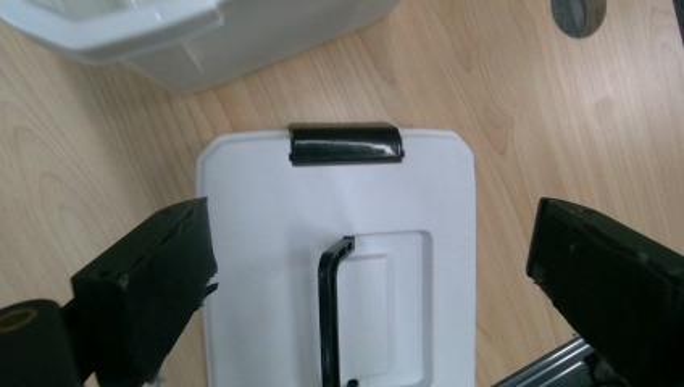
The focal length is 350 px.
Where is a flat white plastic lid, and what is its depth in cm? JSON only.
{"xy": [266, 200], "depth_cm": 21.6}
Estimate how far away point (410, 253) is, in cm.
25.1
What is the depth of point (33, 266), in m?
0.21
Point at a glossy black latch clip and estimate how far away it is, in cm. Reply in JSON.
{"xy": [347, 144], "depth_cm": 21.0}
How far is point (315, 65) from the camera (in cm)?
23.0
